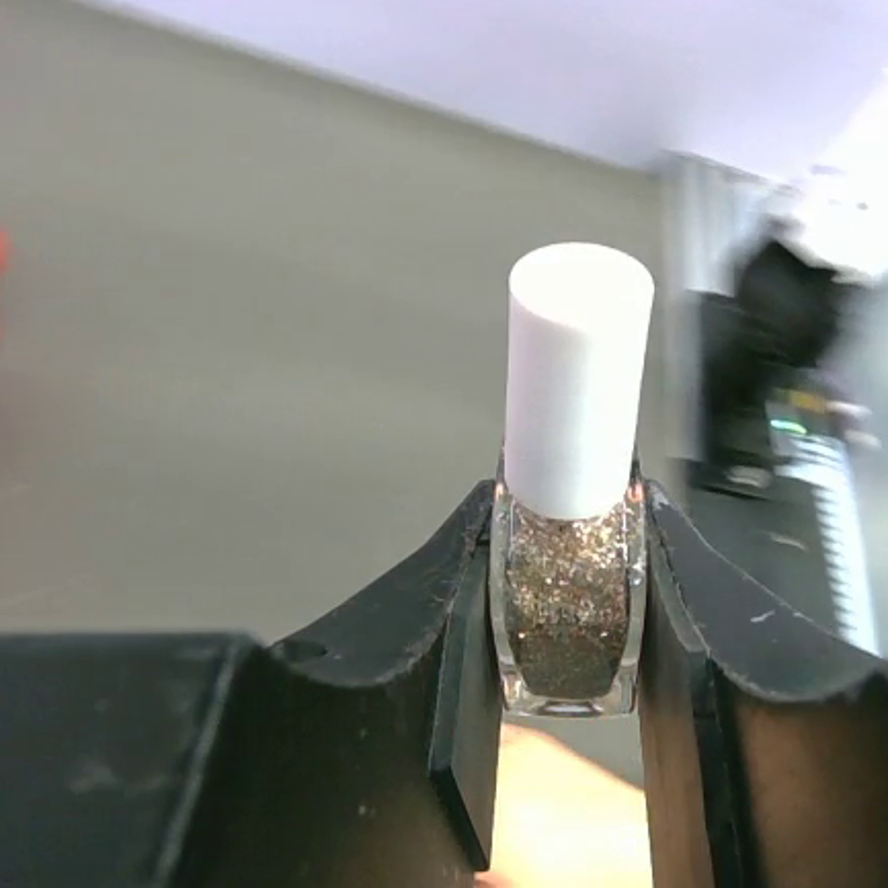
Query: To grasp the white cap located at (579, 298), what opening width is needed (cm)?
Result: 1.5 cm
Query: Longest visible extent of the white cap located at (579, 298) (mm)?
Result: 32 mm
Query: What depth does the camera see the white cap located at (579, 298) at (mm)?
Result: 80 mm
